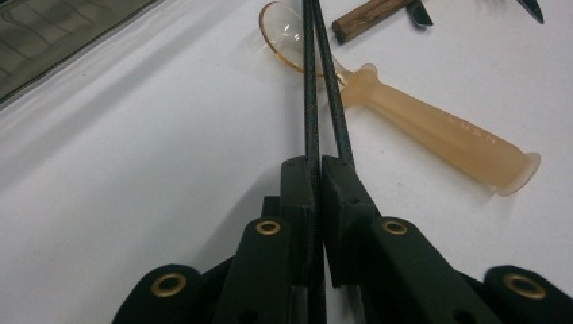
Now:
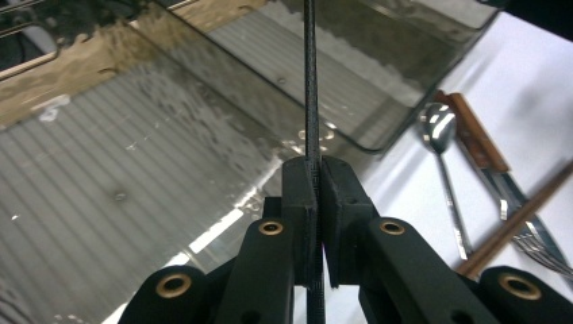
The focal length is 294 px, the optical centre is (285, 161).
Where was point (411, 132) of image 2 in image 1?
out of view
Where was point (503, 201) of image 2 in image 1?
out of view
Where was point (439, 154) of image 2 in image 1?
out of view
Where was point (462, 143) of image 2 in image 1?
out of view
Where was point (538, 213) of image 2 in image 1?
out of view
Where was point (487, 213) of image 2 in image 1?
out of view
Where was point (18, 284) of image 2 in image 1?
out of view
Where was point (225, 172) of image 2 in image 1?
out of view
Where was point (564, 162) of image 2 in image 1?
out of view
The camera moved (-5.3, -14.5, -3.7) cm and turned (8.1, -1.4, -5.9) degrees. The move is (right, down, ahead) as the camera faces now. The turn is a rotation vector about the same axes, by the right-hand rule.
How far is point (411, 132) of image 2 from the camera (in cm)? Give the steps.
Match in image 1: out of view, so can't triangulate
Estimated depth ~ 28.8 cm
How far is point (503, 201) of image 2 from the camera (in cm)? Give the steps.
Match in image 1: out of view, so can't triangulate
Estimated depth ~ 25.4 cm
